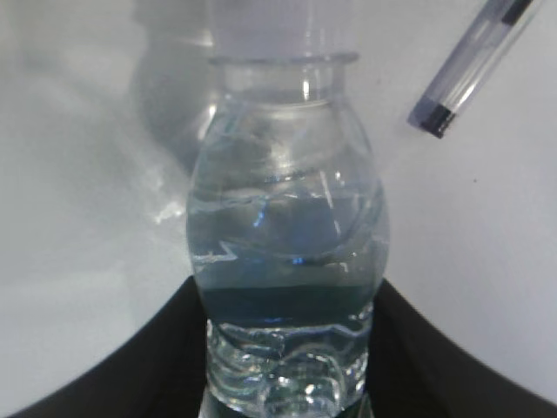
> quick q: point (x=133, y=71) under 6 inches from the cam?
Yes
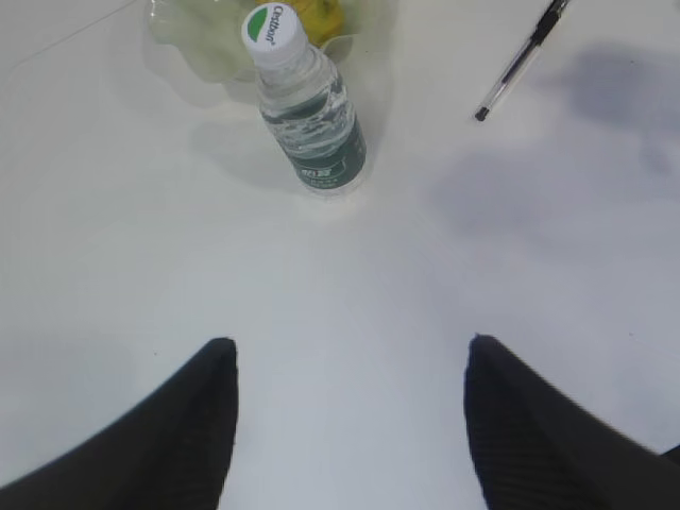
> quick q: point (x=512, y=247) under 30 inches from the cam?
Yes
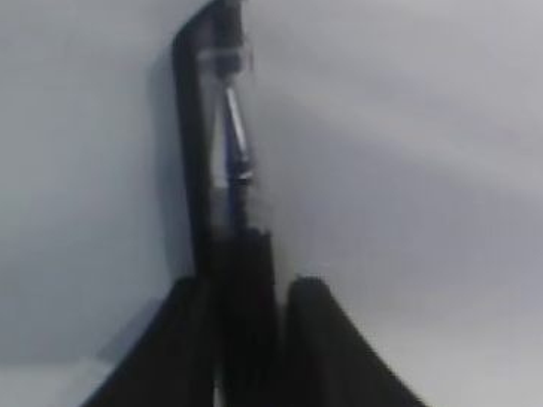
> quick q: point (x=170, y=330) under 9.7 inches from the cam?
Yes
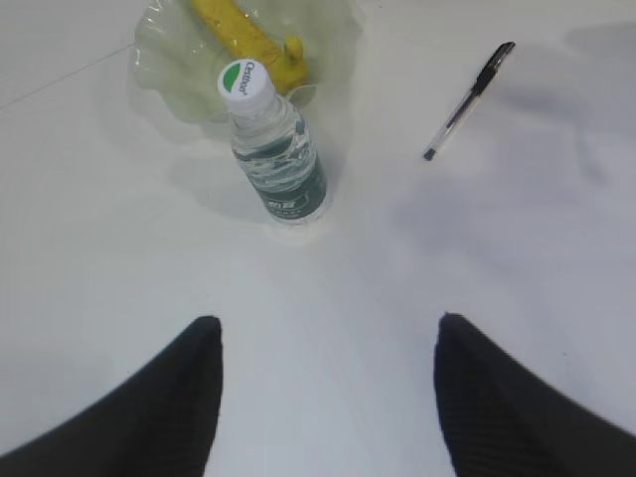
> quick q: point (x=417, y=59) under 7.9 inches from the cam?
No
